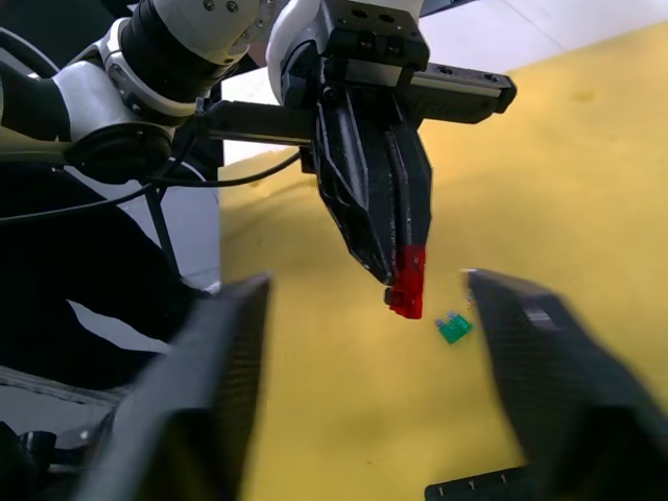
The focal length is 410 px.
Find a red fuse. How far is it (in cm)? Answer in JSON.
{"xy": [407, 283], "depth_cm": 10.3}
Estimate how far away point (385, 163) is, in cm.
12.1
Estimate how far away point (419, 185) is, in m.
0.117
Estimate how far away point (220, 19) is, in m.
0.201
